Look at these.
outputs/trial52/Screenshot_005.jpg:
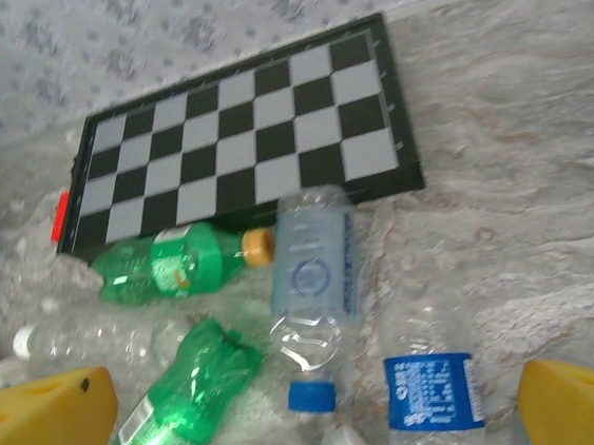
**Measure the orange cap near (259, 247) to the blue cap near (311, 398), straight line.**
approximately 0.119 m

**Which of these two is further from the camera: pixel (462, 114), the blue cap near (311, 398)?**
pixel (462, 114)

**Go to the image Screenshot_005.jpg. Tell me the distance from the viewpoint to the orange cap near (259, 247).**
approximately 0.327 m

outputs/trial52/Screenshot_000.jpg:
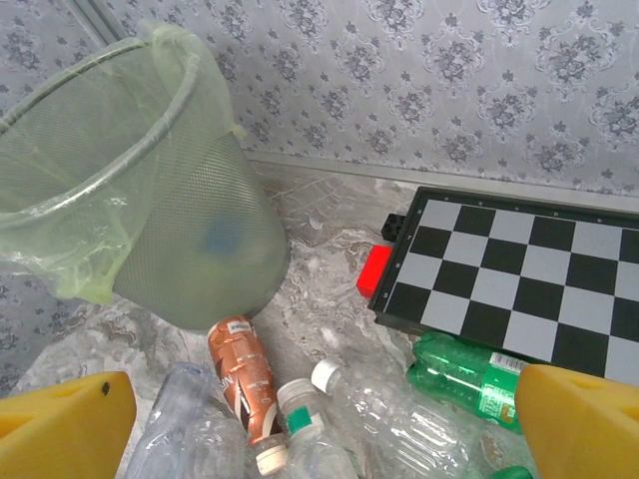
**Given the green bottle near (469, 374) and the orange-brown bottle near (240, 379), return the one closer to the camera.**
the green bottle

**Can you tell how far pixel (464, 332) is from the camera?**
approximately 0.381 m

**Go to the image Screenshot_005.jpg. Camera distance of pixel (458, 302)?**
approximately 0.267 m

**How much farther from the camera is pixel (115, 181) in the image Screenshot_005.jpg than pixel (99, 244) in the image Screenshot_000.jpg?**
0.109 m

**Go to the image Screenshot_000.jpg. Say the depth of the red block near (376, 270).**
approximately 0.464 m

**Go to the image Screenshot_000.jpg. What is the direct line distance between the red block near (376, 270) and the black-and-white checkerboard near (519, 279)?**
approximately 0.154 m

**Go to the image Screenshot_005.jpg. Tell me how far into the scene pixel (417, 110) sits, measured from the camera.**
approximately 0.382 m

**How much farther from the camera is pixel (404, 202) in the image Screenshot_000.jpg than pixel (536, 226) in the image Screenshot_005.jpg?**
0.249 m

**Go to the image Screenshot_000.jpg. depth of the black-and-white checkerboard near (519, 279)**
approximately 0.393 m

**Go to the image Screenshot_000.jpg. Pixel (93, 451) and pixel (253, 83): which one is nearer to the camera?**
pixel (93, 451)

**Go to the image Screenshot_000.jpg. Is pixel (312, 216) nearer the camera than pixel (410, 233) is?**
no

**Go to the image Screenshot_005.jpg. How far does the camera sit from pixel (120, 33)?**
approximately 0.492 m

